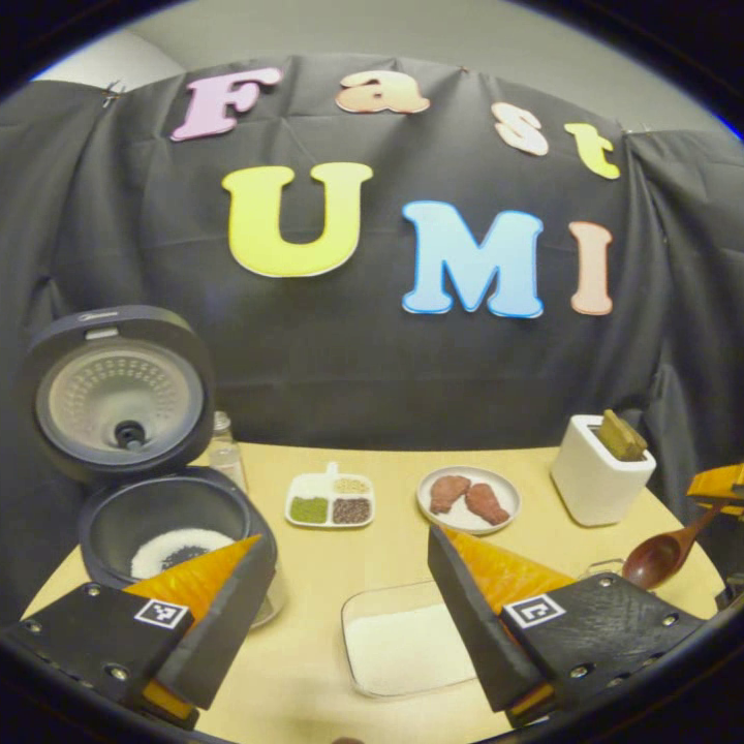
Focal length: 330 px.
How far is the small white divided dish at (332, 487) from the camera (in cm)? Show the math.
Physical size ≈ 17.3 cm
Edges: (287, 495), (373, 495)
Apparent size = 373 − 287 = 86 px
Distance from the camera = focal length × physical size ÷ apparent size = 330 × 17.3 ÷ 86 = 66.4 cm
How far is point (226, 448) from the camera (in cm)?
60.3
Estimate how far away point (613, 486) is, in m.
0.43
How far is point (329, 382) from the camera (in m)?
0.82
